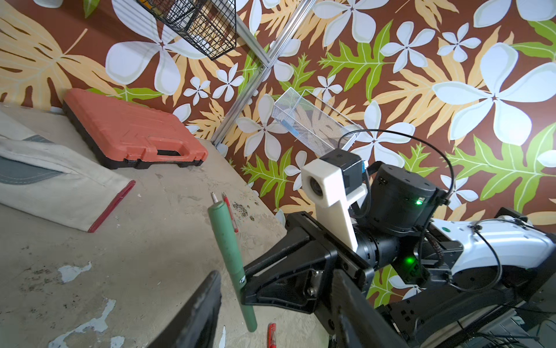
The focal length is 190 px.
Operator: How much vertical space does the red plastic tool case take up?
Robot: 58 mm.
